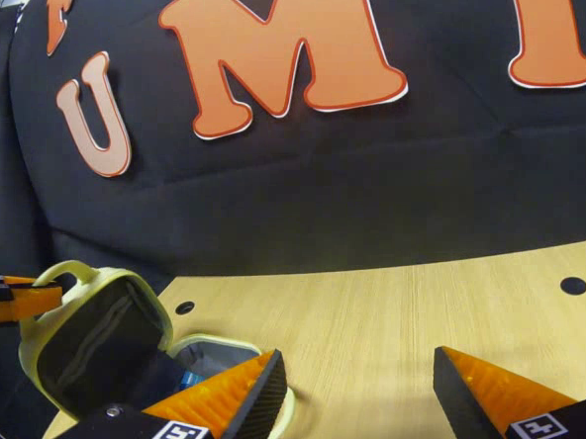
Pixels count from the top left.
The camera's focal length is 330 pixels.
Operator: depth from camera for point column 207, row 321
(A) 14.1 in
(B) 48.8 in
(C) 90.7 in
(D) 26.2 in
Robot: (D)
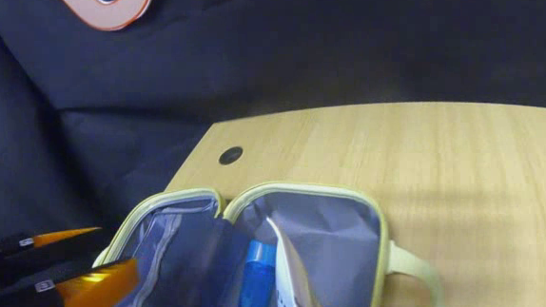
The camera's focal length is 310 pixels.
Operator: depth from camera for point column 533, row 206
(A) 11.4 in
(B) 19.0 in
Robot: (A)
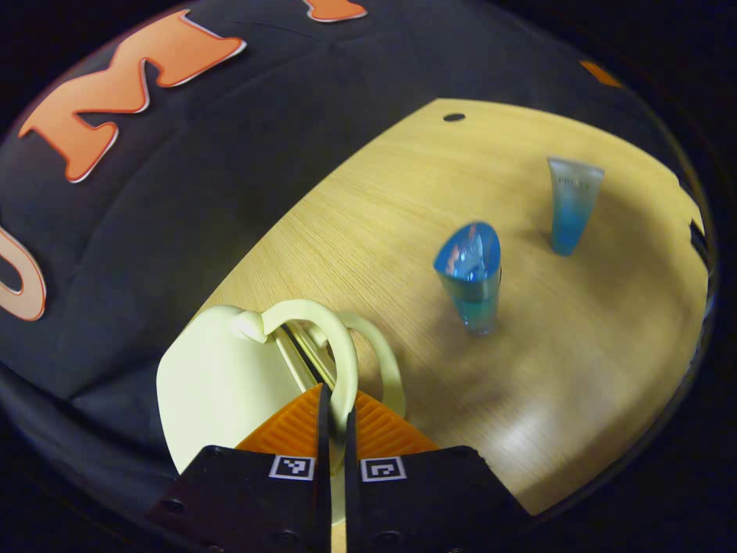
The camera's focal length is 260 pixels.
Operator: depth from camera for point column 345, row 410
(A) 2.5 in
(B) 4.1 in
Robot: (B)
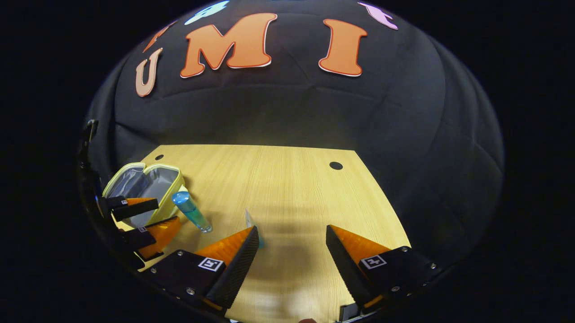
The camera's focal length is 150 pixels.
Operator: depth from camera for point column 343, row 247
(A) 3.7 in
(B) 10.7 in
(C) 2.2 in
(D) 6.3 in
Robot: (A)
